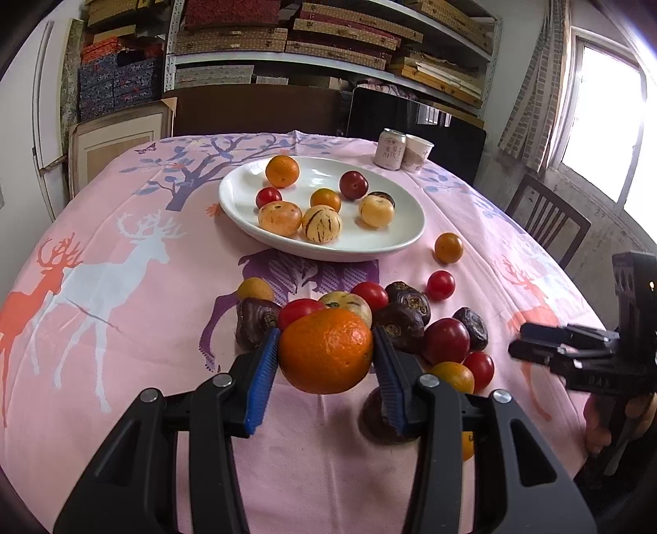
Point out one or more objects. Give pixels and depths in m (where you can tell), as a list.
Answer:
- paper cup (418, 153): 0.514 m
- white oval plate (394, 242)
- drink can (390, 149): 0.506 m

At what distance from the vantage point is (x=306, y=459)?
0.115 meters

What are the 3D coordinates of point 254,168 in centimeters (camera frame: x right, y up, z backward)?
(-10.2, 14.8, -33.7)

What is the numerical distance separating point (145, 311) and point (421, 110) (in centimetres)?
145.9

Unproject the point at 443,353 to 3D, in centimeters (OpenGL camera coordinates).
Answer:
(8.4, -5.8, -15.8)

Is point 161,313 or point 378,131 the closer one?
point 161,313

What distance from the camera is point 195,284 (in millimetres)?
196

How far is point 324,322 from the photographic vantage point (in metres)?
0.109

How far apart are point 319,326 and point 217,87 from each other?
127.3 cm

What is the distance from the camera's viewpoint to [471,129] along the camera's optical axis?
47.50 inches

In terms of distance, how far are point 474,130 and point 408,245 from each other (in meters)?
1.569

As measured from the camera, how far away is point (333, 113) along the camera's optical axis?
1.106 m

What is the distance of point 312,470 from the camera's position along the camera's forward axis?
109mm

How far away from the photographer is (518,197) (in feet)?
2.499

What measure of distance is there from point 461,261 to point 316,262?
19.3cm

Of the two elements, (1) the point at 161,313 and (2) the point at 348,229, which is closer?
(1) the point at 161,313

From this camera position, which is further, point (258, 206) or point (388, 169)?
point (388, 169)

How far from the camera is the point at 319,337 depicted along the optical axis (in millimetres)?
103
